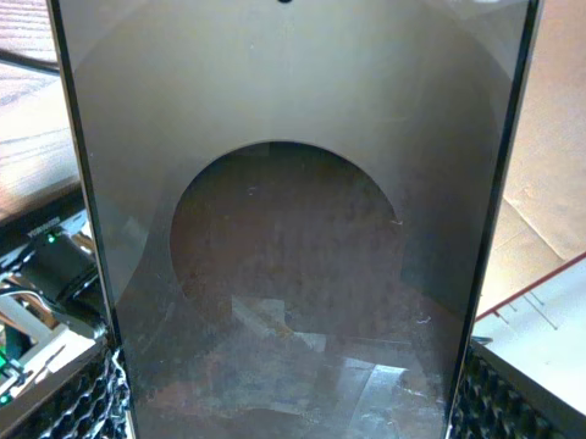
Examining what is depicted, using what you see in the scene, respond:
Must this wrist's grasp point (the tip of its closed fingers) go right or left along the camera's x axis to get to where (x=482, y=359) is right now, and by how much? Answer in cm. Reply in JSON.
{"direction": "right", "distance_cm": 4.0}

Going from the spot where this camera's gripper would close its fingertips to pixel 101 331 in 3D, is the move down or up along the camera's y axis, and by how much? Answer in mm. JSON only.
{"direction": "down", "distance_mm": 86}

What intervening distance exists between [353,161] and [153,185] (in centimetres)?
4.0

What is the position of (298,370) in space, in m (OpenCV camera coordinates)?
(0.001, 0.036, 0.095)

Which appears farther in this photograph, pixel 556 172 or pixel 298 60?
pixel 556 172

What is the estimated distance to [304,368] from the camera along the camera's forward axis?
3.73 inches

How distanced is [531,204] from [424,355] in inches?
34.49

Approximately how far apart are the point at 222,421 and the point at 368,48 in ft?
0.308

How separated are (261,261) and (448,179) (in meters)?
0.041

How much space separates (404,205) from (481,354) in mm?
37

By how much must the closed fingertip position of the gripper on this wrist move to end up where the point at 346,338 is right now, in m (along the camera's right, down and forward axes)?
(0.012, -0.007, -0.004)

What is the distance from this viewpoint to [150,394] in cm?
10.0

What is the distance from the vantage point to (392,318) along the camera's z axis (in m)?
0.088

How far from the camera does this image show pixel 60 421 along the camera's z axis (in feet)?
0.231

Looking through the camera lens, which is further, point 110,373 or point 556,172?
point 556,172

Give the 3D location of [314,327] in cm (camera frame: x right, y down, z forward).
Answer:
(0.5, 2.5, 9.0)

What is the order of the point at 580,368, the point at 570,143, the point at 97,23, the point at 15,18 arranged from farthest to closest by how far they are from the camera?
the point at 580,368
the point at 570,143
the point at 15,18
the point at 97,23

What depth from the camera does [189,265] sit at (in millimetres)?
86

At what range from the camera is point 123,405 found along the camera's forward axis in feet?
0.310

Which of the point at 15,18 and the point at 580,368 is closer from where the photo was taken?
the point at 15,18

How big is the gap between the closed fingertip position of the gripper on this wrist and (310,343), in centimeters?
0.7

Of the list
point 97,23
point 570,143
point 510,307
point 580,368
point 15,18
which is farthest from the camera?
point 510,307

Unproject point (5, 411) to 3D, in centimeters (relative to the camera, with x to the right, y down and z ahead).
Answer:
(-4.5, 3.0, 6.2)

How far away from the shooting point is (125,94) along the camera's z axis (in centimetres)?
7.5

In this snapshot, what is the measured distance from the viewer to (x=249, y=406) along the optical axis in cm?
10.0

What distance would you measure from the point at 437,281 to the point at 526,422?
0.029m

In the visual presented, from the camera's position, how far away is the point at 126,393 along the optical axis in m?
0.095
